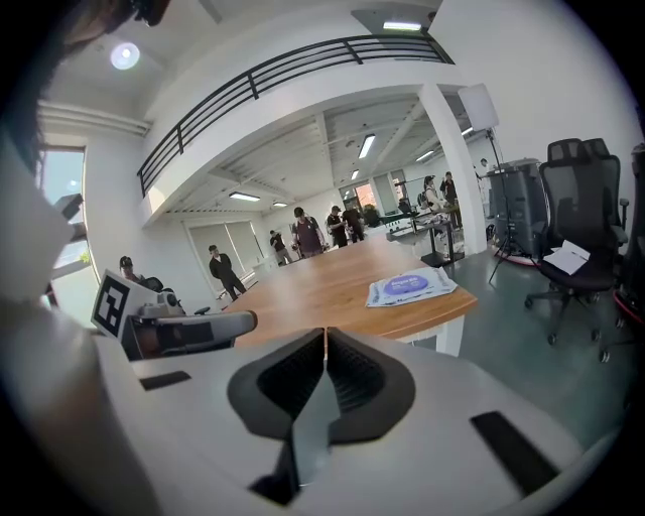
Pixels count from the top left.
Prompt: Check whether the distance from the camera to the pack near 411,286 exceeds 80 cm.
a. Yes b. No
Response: b

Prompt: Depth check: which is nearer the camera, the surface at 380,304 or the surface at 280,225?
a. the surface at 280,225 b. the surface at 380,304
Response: b

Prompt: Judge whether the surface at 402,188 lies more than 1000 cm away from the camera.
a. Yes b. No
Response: b

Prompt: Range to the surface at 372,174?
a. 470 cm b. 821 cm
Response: a

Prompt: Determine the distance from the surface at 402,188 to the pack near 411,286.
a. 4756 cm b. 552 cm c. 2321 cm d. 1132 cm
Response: b

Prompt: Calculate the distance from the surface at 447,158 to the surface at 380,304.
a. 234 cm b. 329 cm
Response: a

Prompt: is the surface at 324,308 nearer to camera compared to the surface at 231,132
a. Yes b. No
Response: a

